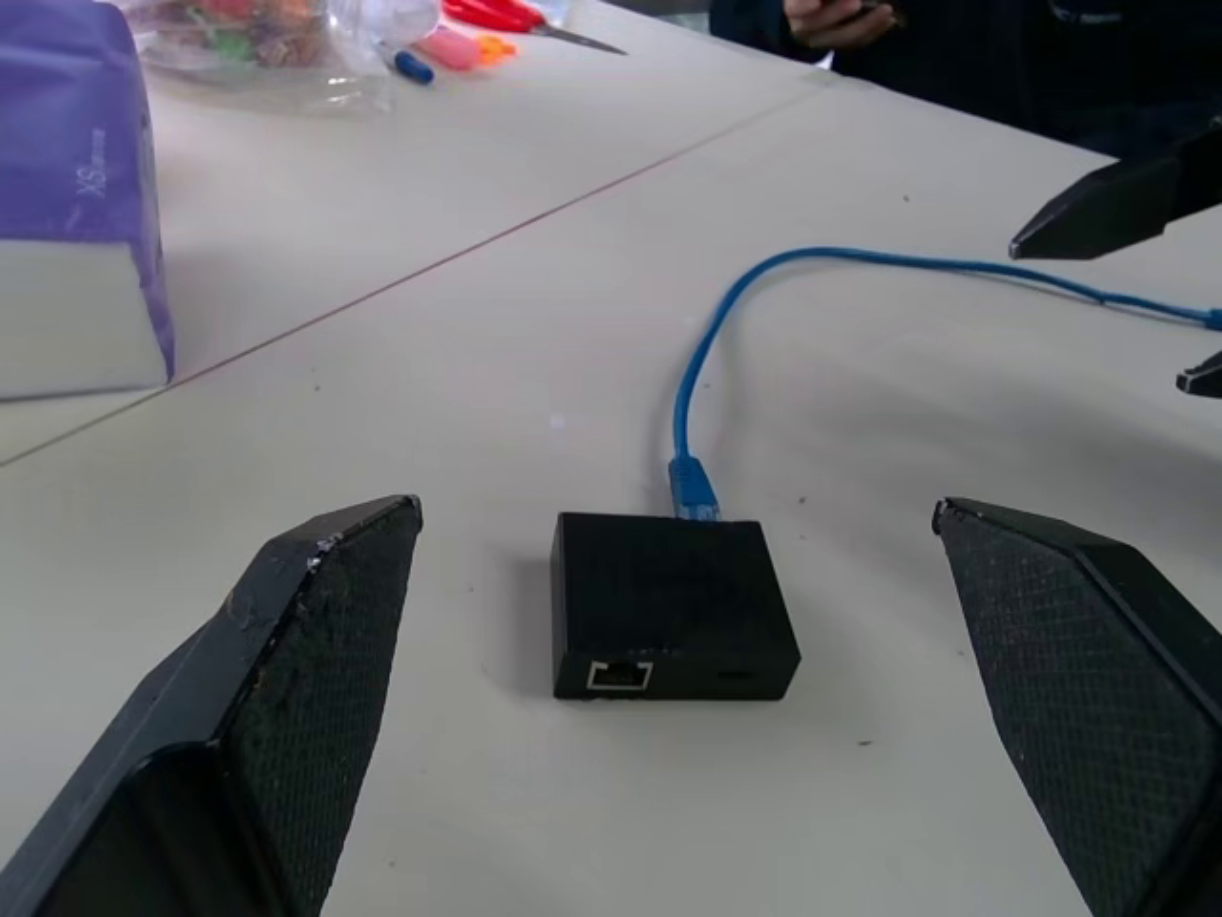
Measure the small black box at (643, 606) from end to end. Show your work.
Actual size ≈ 5.2 cm
Edge pixels: (552, 606), (783, 606)
Size in the image = 783 − 552 = 231 px
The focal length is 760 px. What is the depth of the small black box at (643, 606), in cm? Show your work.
Depth = focal length × actual size / size in the image = 760 × 5.2 / 231 = 17.1 cm
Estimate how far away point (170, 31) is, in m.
0.360
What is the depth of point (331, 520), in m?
0.085
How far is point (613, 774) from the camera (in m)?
0.153
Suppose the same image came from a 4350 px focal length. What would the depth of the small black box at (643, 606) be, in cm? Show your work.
Depth = focal length × actual size / size in the image = 4350 × 5.2 / 231 = 97.9 cm
